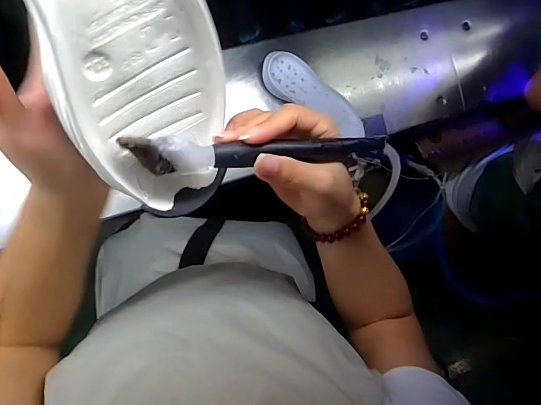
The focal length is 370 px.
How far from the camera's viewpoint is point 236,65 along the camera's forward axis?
659mm

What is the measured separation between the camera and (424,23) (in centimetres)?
72.7

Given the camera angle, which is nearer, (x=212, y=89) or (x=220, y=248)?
(x=212, y=89)

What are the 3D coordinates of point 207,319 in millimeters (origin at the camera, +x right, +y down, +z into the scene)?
(-47, 86, 277)

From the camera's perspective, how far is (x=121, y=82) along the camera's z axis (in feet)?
0.649

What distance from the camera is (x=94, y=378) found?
23.8cm

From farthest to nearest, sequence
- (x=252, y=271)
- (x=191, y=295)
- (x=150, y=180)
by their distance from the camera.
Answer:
(x=252, y=271) > (x=191, y=295) > (x=150, y=180)

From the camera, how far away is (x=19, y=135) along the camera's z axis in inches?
7.35

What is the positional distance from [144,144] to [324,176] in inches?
4.38

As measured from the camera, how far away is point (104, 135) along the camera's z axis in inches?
7.98

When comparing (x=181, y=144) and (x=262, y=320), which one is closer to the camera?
(x=181, y=144)

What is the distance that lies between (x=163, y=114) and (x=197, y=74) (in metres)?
0.031

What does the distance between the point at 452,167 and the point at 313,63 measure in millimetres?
428

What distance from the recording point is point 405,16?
0.712 m

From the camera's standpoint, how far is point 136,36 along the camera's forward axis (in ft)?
0.628

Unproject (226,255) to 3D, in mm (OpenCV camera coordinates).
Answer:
(-58, 70, 492)

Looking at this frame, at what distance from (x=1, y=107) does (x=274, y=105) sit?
1.693ft

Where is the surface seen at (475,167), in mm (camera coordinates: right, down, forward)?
(467, -80, 853)

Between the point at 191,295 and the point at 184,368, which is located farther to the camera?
the point at 191,295

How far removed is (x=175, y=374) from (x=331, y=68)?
0.610 metres

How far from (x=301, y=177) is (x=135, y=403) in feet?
0.525

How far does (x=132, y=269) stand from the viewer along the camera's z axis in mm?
493

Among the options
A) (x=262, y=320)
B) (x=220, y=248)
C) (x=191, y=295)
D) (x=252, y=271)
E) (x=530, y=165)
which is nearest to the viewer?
(x=262, y=320)
